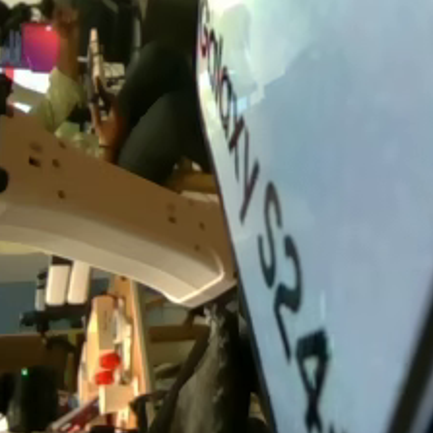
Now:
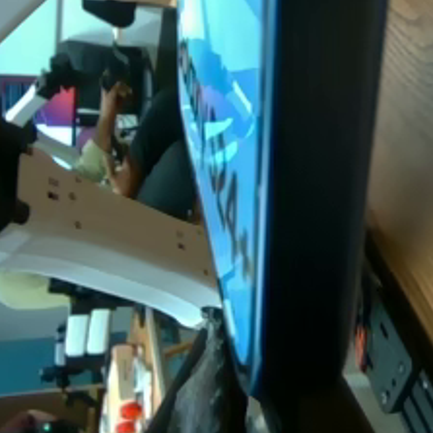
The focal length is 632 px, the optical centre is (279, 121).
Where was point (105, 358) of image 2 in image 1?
[86, 308]
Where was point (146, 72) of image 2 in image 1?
[135, 21]
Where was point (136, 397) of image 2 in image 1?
[116, 348]
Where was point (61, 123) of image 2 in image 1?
[43, 69]
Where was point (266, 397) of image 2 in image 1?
on the gripper
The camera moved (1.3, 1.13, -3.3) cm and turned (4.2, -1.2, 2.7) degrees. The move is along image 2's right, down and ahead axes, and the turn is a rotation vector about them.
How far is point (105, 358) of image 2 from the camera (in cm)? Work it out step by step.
In image 1: (86, 308)
Lens distortion: small
Without the rotation = (86, 308) rotated by (-4.2, 1.2, -2.7) degrees = (106, 367)
Disparity in y = 367 - 358 = 9 px, too small to triangulate
Depth ≈ 183.6 cm
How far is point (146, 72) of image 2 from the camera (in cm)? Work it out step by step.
In image 1: (135, 21)
Lens distortion: small
Without the rotation = (135, 21) rotated by (-4.2, 1.2, -2.7) degrees = (147, 75)
Disparity in y = 75 - 72 = 3 px, too small to triangulate
Depth ≈ 356.4 cm
